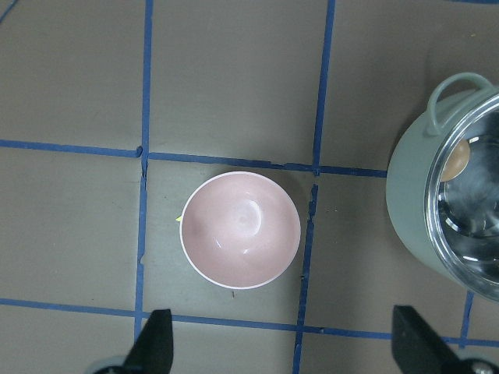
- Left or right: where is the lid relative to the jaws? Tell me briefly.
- For the lid, it's right.
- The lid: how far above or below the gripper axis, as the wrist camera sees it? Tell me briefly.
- The lid is 14mm up.
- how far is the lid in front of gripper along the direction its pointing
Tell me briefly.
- About 304mm along the axis.
